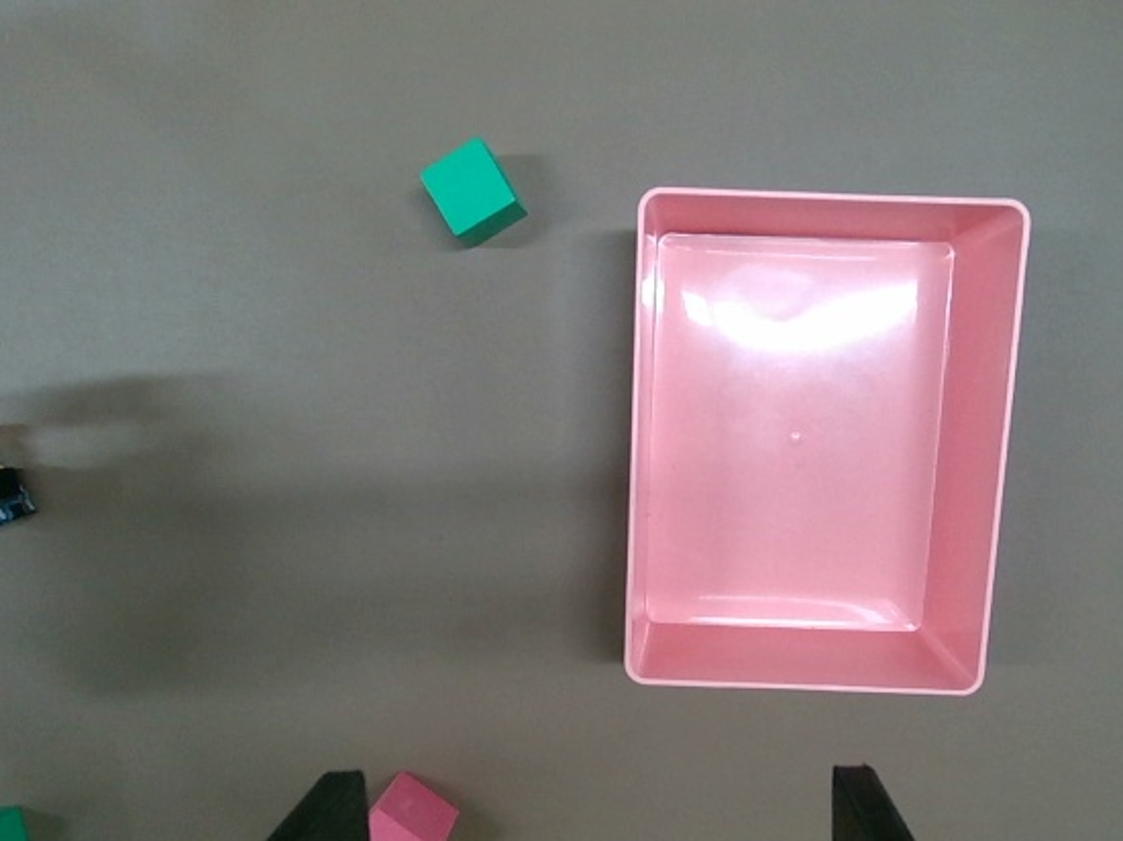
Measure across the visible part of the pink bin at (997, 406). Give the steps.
Real size ≈ 32.1 cm
Edges: (814, 689), (834, 197)
Apparent size = √((834 - 814)² + (689 - 197)²) = 492 px
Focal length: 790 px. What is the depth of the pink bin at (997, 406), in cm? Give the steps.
Depth = focal length × real size / apparent size = 790 × 32.1 / 492 = 51.5 cm
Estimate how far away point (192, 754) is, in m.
0.652
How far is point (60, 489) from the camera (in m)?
0.618
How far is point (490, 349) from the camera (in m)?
0.594
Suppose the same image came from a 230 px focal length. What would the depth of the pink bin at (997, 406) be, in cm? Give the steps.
Depth = focal length × real size / apparent size = 230 × 32.1 / 492 = 15.0 cm
